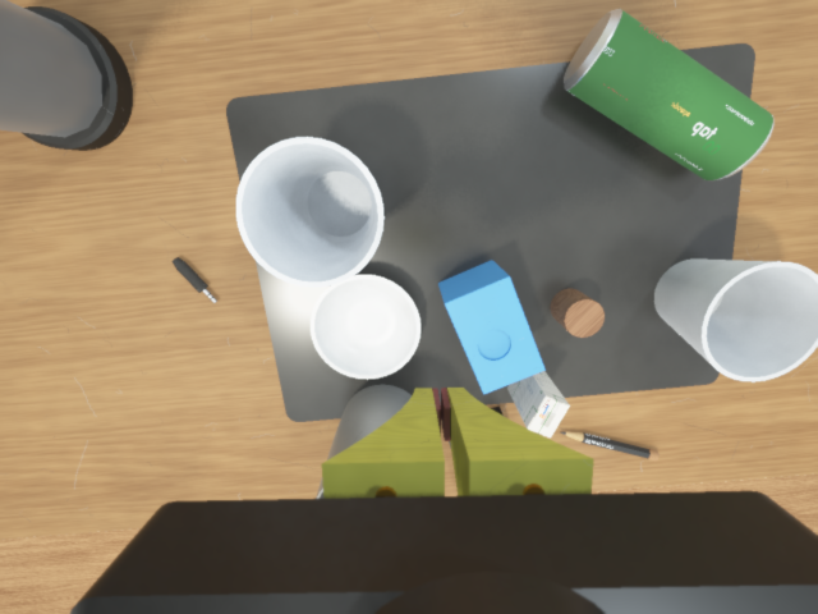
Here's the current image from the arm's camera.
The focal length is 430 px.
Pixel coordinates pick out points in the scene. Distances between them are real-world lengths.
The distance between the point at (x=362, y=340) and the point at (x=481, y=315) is 0.12 m.
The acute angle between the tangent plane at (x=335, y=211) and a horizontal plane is 0°.
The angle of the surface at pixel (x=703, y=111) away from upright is 82°.
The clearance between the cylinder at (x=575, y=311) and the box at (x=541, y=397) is 0.04 m.
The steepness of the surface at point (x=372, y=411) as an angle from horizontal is 88°.
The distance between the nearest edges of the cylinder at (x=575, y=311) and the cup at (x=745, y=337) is 0.05 m.
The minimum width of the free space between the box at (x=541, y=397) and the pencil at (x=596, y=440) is 0.05 m.
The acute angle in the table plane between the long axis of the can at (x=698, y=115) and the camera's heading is 59°.
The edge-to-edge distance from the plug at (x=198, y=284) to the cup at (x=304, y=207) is 0.10 m.
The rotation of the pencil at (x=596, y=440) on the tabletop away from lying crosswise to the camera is 15°.
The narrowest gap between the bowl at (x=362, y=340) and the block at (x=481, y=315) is 0.02 m.
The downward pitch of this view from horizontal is 74°.
